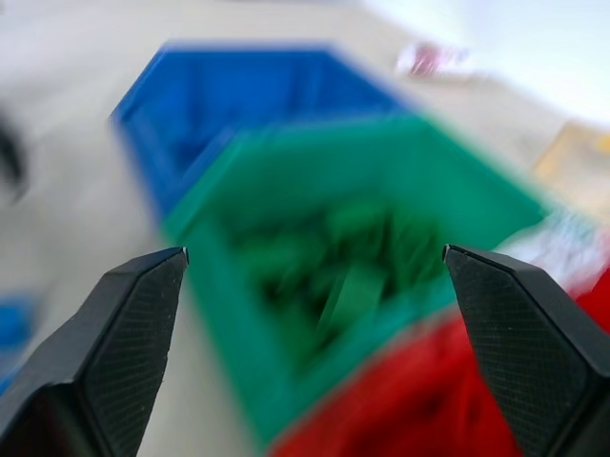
> Find the depth of pixel (186, 184).
1. 415 mm
2. 198 mm
2
> Report the depth difference of pixel (371, 273) with respect to pixel (385, 334).
1. 40 mm
2. 178 mm
3. 374 mm
4. 85 mm
4
> Would you say pixel (187, 97) is behind pixel (370, 372), depth-wise, from the camera's view?
1. Yes
2. No
1
> How do pixel (16, 297) and pixel (405, 146) compare, which is closer to the camera?
1. pixel (405, 146)
2. pixel (16, 297)
2
